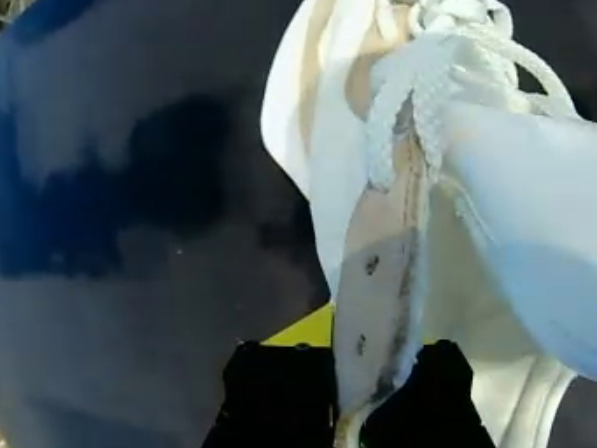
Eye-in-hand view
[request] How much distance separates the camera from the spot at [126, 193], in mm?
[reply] 287 mm
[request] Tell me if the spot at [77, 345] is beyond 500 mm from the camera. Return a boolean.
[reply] false
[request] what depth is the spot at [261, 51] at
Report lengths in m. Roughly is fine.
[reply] 0.24 m
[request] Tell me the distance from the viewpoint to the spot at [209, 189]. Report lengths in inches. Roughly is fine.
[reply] 10 in
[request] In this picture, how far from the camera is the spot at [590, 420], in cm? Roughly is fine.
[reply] 21 cm
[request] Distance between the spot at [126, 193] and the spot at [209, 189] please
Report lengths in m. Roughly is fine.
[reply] 0.08 m
